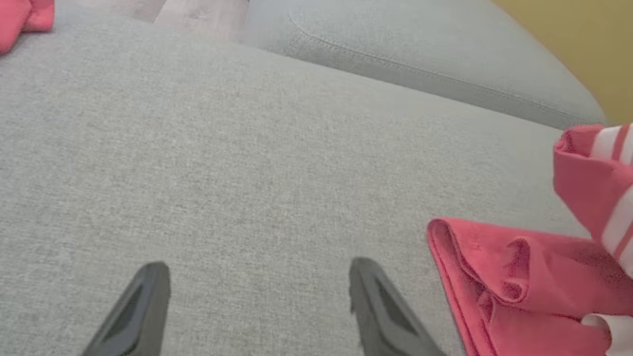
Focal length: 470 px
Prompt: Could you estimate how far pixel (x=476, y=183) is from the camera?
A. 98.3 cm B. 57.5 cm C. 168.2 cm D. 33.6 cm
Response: D

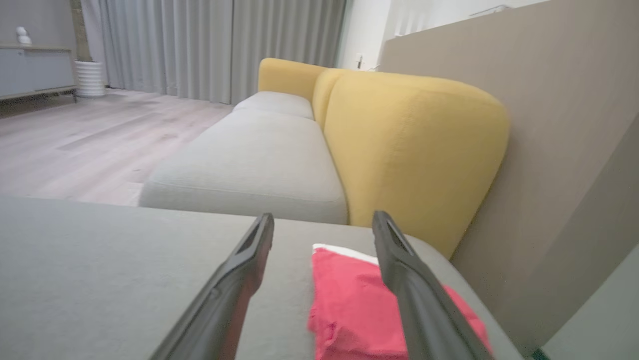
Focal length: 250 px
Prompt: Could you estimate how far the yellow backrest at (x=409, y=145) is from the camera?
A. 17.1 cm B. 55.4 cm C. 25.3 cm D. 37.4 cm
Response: B

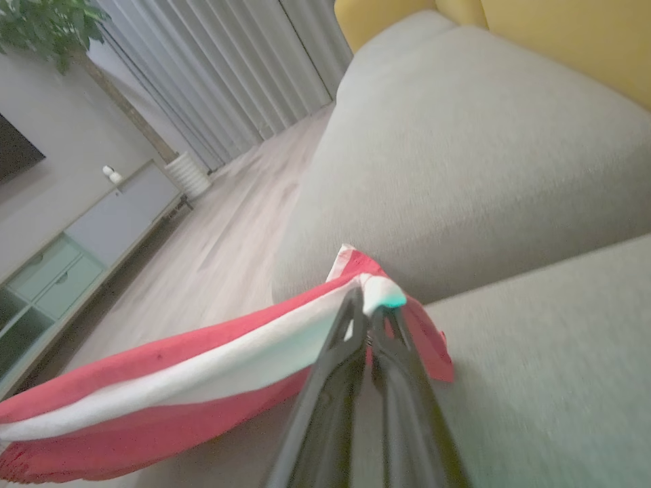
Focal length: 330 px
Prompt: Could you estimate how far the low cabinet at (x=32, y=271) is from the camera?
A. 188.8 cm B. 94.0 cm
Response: A

